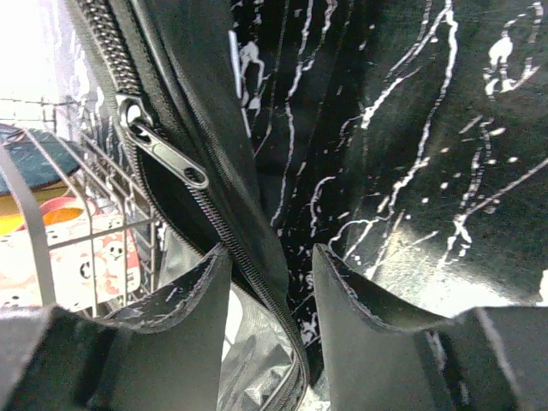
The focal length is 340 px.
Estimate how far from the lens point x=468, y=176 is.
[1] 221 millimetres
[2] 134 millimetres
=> [2] 134 millimetres
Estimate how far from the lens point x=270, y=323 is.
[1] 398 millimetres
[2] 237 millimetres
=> [2] 237 millimetres
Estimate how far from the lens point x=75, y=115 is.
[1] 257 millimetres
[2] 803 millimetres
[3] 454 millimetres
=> [3] 454 millimetres
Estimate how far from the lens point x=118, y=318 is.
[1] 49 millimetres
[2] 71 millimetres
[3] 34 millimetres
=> [2] 71 millimetres
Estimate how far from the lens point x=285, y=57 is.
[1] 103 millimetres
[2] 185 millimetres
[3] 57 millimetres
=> [2] 185 millimetres
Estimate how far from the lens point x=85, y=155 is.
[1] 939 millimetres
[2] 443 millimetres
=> [2] 443 millimetres
